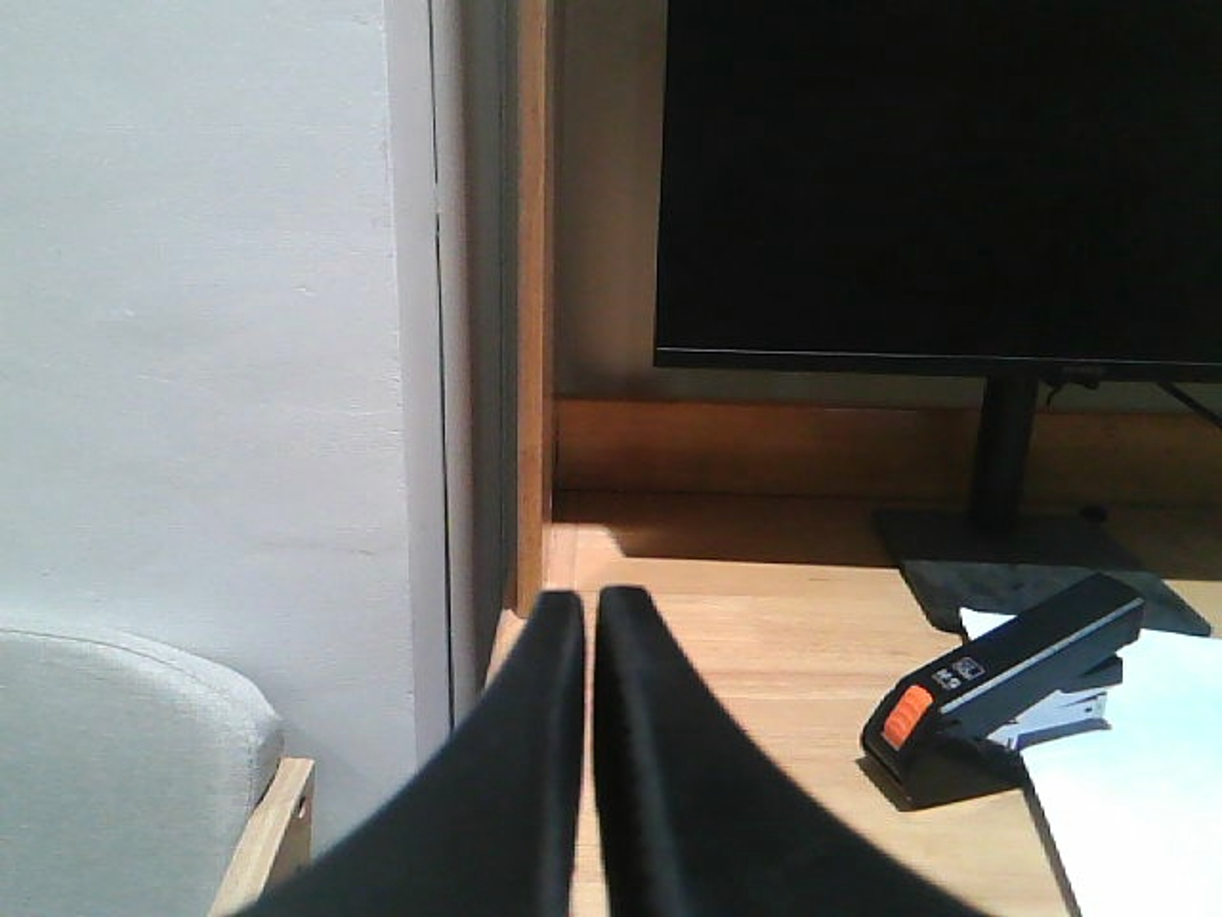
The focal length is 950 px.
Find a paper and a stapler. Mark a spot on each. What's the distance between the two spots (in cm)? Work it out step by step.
Paper: at (1131, 791), depth ≈ 44.5 cm
Stapler: at (1028, 682), depth ≈ 45.2 cm
Offset across the image ≈ 6.6 cm
Depth offset = 45.2 − 44.5 = 0.7 cm
Straight-line distance = √(offset across the image² + depth offset²) = √(6.6² + 0.7²) = 6.6 cm
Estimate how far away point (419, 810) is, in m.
0.071
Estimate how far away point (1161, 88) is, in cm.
54.5
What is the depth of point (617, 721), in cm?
9.0
